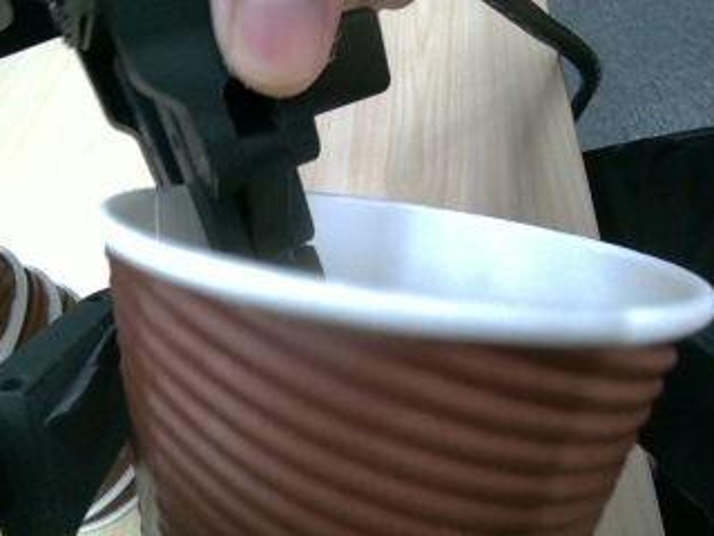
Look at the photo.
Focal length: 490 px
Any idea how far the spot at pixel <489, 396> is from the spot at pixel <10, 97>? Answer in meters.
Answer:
Roughly 0.574 m
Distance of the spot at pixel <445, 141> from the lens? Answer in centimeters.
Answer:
Roughly 25.3 cm
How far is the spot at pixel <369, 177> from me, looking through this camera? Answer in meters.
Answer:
Roughly 0.255 m
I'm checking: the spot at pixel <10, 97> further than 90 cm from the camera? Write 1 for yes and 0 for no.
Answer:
0
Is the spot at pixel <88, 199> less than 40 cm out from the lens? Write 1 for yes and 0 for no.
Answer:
1
